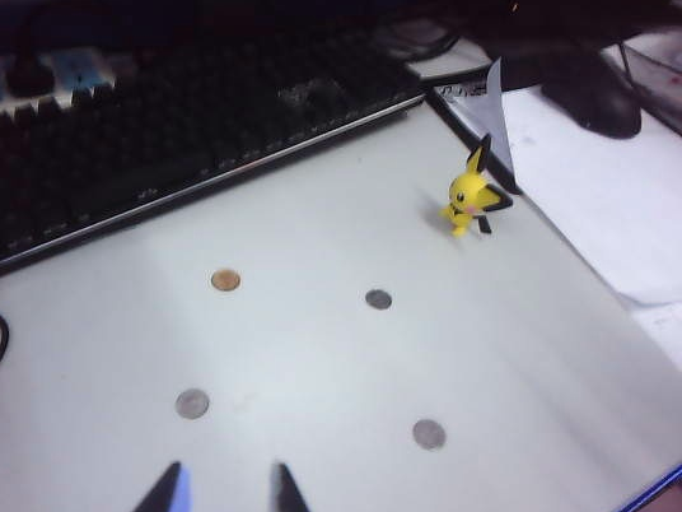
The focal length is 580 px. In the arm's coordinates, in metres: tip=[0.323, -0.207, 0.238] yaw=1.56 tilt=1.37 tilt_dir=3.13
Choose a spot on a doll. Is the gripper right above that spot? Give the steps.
Doll: pixel (468, 196)
Going straight down, the gripper lands: below the image
Error right in the image: about 0.151 m
Error up in the image: about 0.314 m
Image right, in the arm's axes = (cos(yaw), sin(yaw)) = (cos(1.56), sin(1.56)) = (0.011, 1.000)
Image up, in the arm's axes = (-sin(yaw), cos(yaw)) = (-1.000, 0.011)
Move = error right * image right + error up * image up = 0.151 * (0.011, 1.000) + 0.314 * (-1.000, 0.011) = (-0.312, 0.154) m
Goal = tip + move = (0.323, -0.207) + (-0.312, 0.154) = (0.011, -0.053) m
Length of the move = sqrt((-0.312)^2 + 0.154^2) = 0.348 m
Lined up (within 0.02 m)? 0.348 >= 0.02, so no
